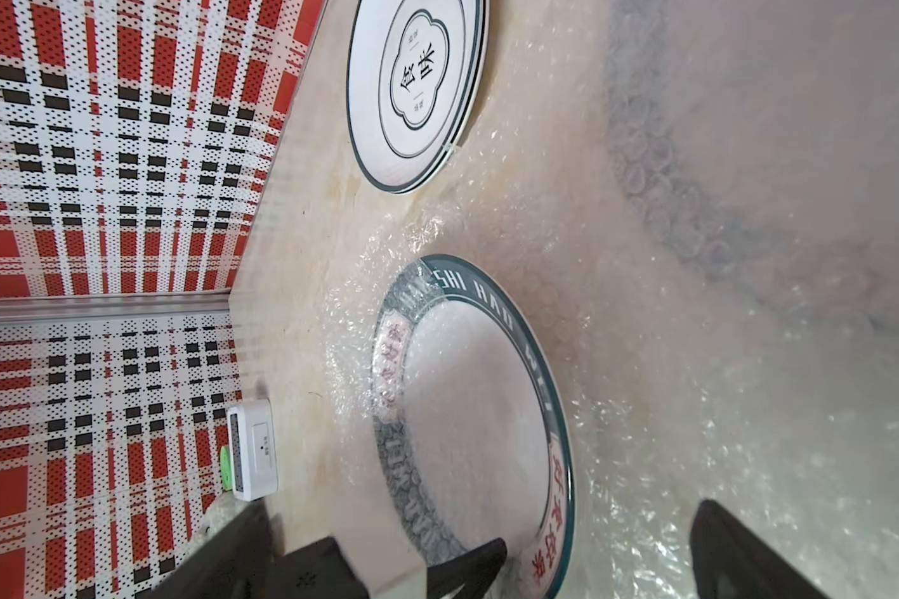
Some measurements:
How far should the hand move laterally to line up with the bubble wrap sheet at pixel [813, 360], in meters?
0.116 m right.
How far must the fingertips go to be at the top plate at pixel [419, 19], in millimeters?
~314 mm.
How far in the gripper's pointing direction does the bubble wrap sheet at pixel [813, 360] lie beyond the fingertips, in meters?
~0.059 m.
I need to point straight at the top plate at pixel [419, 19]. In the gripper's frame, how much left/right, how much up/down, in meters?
0.039 m left, 0.115 m up.
